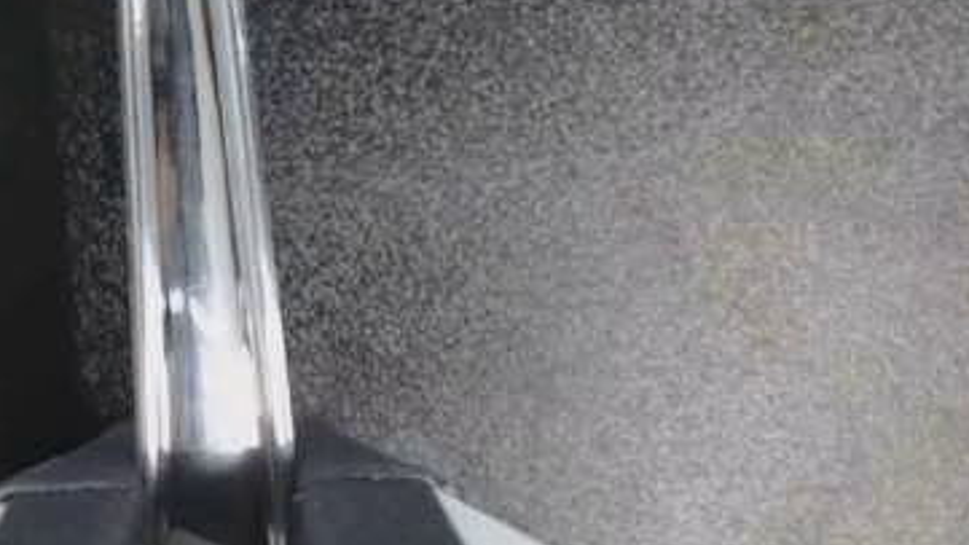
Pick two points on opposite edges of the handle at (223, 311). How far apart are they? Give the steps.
Actual size ≈ 1.1 cm
Opposite edges: (133, 315), (281, 310)
Size in the image = √((281 - 133)² + (315 - 310)²) = 148 px
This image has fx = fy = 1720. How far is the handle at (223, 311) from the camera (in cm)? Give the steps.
Distance = focal length · actual size / size in the image = 1720 · 1.1 / 148 = 12.8 cm
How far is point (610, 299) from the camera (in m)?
0.177
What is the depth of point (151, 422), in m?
0.122
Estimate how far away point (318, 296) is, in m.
0.174
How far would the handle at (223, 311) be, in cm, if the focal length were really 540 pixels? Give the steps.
Distance = focal length · actual size / size in the image = 540 · 1.1 / 148 = 4.0 cm
